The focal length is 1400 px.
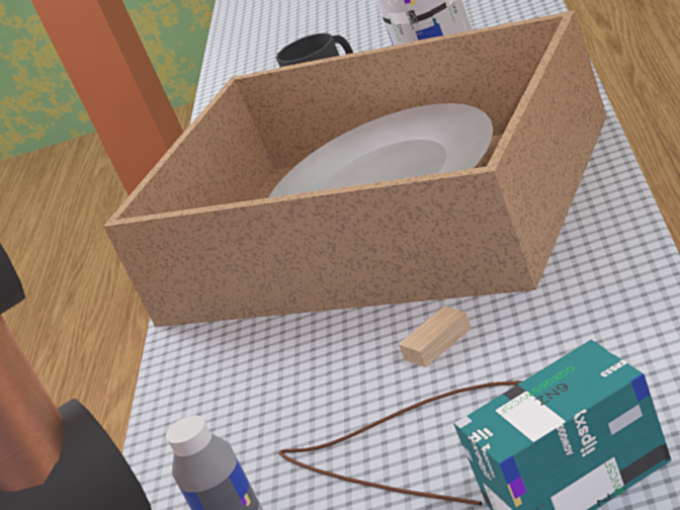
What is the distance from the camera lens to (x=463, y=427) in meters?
0.935

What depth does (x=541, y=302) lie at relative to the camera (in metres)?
1.173

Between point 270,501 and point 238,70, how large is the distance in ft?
3.174

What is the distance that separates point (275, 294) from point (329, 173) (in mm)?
184

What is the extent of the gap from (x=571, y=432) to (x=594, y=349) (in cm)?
7.5

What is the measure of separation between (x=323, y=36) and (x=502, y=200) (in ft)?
1.823

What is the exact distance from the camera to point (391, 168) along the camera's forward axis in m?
1.384

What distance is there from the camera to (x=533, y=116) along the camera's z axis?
122.9 centimetres

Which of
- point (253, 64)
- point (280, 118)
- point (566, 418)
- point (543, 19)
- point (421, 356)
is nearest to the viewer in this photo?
point (566, 418)

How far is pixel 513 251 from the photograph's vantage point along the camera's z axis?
1.176 m

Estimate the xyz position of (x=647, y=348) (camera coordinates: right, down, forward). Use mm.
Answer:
(234, 71, 1066)

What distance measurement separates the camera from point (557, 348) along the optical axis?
1.109m

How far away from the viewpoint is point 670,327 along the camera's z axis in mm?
1079

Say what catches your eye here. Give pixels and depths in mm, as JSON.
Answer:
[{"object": "block", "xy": [434, 336], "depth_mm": 1155}, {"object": "bottle", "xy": [208, 469], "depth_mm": 1010}, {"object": "box", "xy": [566, 435], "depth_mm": 905}]

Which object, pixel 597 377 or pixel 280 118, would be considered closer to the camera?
pixel 597 377

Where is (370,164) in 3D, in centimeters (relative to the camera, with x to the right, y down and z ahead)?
(3.1, -9.1, 141.1)

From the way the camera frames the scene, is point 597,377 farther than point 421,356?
No

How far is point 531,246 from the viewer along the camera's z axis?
1192 mm
